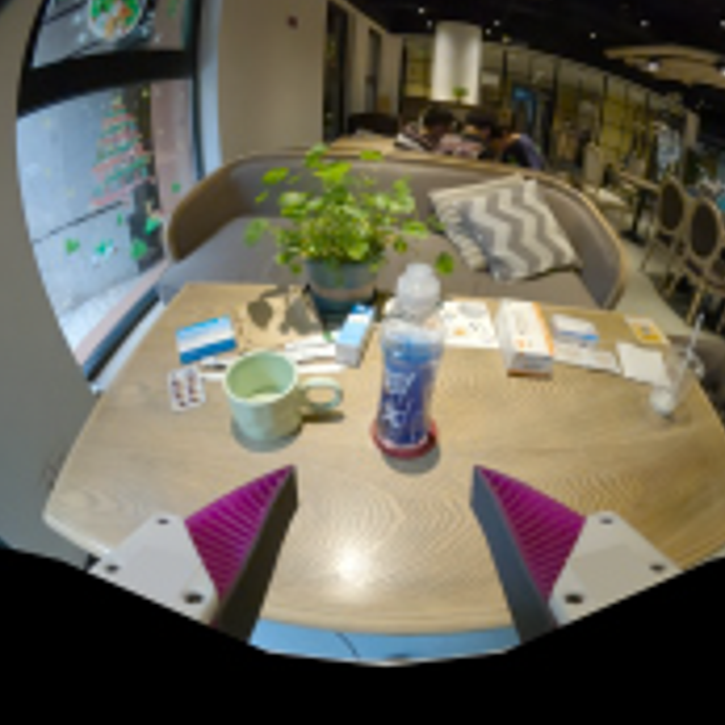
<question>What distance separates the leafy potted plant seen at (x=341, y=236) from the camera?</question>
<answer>Depth: 57.1 cm.</answer>
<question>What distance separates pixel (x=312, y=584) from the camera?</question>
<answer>Depth: 33.1 cm.</answer>
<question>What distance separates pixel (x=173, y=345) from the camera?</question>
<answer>Depth: 61.4 cm.</answer>
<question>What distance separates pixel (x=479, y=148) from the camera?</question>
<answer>Depth: 186.8 cm.</answer>
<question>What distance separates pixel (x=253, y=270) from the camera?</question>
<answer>Depth: 120.1 cm.</answer>
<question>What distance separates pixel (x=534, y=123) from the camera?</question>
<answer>Depth: 441.2 cm.</answer>
